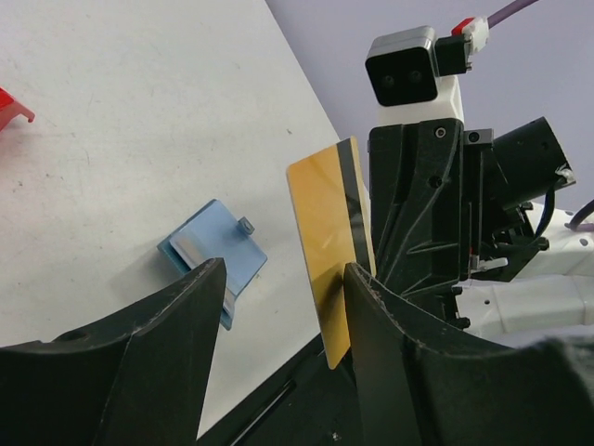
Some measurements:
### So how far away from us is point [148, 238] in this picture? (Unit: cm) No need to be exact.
37 centimetres

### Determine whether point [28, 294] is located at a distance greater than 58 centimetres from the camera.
no

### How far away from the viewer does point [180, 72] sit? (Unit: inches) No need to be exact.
20 inches

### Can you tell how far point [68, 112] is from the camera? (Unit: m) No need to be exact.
0.36 metres

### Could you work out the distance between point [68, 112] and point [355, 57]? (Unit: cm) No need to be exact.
62 centimetres

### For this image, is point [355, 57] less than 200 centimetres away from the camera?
yes

